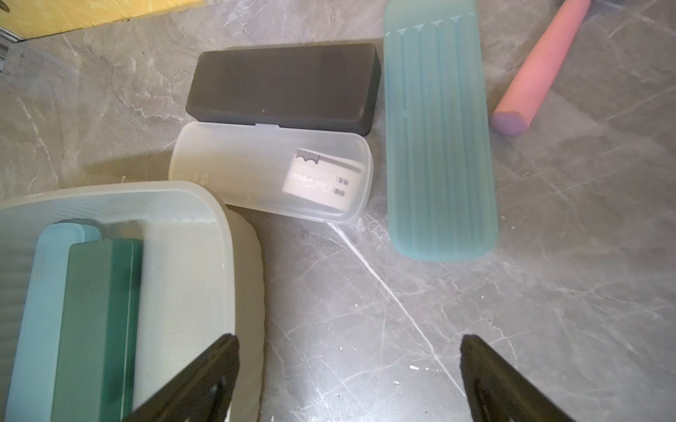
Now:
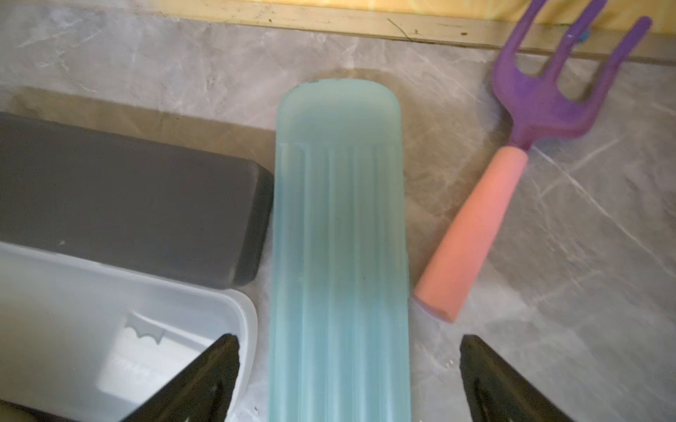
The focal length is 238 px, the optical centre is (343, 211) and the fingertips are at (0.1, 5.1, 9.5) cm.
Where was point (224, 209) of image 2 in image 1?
[353, 76]
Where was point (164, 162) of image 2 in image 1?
[314, 59]
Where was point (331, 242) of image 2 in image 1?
[426, 93]
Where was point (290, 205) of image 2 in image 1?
[395, 72]
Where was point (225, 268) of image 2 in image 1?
[357, 107]
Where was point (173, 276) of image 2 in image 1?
[322, 126]
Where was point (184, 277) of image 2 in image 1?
[328, 124]
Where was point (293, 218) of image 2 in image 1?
[398, 81]
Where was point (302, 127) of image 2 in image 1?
[400, 17]
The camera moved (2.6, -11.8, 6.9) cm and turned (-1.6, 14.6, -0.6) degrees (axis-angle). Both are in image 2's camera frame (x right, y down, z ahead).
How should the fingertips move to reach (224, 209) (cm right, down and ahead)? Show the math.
In image 1: (353, 76)
Lens distortion: small, but non-square pixels can throw off triangulation
Depth ≈ 14.1 cm
Right of the camera = (x - centre x) * depth / focal length = (224 - 343) * 14.1 / 238 = -7.0 cm
Down from the camera = (y - centre y) * depth / focal length = (209 - 211) * 14.1 / 238 = -0.1 cm
Offset = (right, down, depth) - fingertips = (-7.0, -0.1, 14.1) - (0.1, 5.1, 9.5) = (-7.1, -5.2, 4.6) cm
Between the fingers? no
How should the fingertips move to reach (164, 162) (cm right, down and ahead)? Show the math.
In image 1: (314, 59)
Lens distortion: small, but non-square pixels can throw off triangulation
Depth ≈ 14.8 cm
Right of the camera ≈ -11.2 cm
Down from the camera ≈ -2.9 cm
Offset = (right, down, depth) - fingertips = (-11.2, -2.9, 14.8) - (0.1, 5.1, 9.5) = (-11.3, -8.0, 5.3) cm
Between the fingers? no
